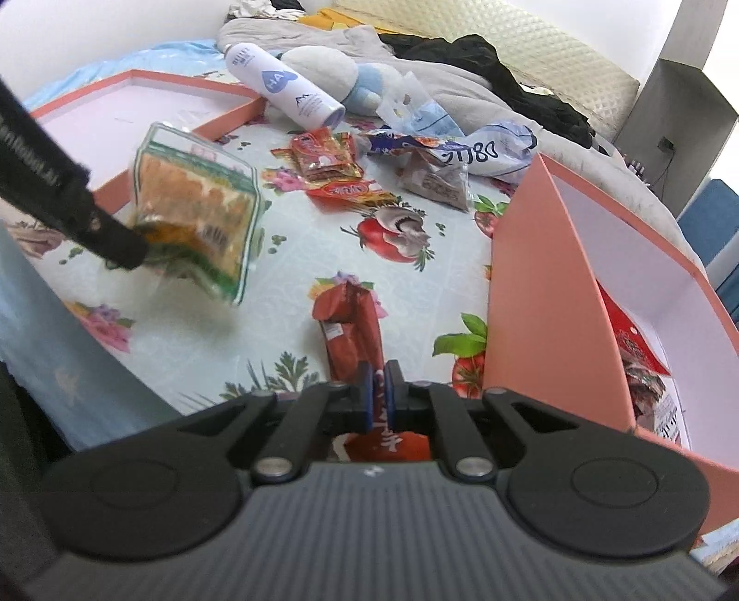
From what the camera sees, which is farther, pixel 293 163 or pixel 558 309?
pixel 293 163

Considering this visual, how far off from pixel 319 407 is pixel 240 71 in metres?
0.488

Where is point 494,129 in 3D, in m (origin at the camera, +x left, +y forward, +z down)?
(-0.176, 0.450, -0.231)

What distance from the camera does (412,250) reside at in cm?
31.8

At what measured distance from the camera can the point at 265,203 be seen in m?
0.301

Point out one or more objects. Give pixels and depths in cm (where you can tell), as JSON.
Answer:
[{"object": "plush toy", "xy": [342, 78], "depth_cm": 44.0}, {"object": "orange box", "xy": [545, 296], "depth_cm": 18.5}, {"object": "red snack packet", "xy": [353, 333]}, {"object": "brown packet", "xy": [434, 180], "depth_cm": 38.9}]

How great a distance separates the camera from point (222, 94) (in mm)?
446

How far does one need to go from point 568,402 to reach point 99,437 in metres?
0.228

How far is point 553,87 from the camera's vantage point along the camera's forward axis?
145.3 cm

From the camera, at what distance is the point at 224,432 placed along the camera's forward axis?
0.066 meters

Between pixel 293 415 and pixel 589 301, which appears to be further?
pixel 589 301

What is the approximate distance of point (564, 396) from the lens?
12.3 centimetres

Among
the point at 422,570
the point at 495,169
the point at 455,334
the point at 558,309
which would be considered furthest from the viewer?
the point at 495,169

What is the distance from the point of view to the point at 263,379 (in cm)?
18.3

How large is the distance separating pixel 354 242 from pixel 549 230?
0.163m

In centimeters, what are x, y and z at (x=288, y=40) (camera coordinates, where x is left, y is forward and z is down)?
(24.9, 77.7, -70.1)

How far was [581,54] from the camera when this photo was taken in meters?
1.286

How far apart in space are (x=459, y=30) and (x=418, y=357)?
1890 mm
